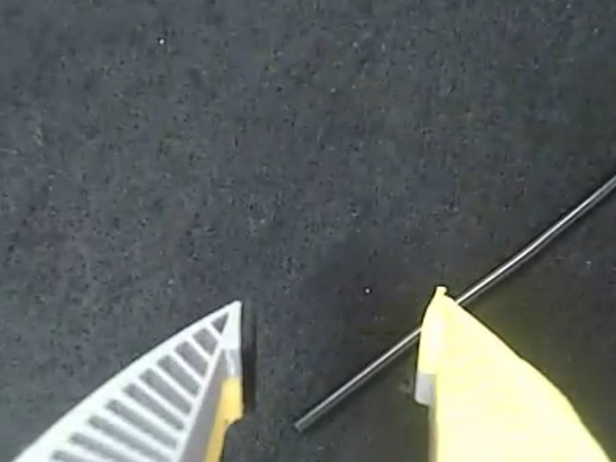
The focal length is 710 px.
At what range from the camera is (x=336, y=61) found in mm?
162

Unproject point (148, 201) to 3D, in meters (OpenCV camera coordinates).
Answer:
(-0.036, -0.007, 0.160)

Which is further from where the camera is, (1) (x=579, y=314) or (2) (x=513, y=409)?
(1) (x=579, y=314)

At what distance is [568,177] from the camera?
6.61 inches

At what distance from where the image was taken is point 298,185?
163 mm

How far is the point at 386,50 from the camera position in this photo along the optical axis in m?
0.16

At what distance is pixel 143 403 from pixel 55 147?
7.9 centimetres

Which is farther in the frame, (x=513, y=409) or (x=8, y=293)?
(x=8, y=293)

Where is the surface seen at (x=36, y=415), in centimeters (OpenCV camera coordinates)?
(-6.1, 4.2, 16.0)

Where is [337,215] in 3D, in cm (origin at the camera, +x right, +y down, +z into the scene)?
(0.7, -0.4, 16.4)

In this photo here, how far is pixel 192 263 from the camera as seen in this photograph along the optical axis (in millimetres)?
161

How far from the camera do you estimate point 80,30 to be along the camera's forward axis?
0.515 feet

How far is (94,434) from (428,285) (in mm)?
93

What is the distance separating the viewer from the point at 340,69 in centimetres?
16.2

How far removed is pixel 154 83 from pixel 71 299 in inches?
2.05

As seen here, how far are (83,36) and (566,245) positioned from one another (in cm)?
12.0

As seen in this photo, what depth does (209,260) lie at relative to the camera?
6.36 inches

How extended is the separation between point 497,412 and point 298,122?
8.4 cm

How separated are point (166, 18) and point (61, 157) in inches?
1.54

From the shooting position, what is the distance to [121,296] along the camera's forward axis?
160mm
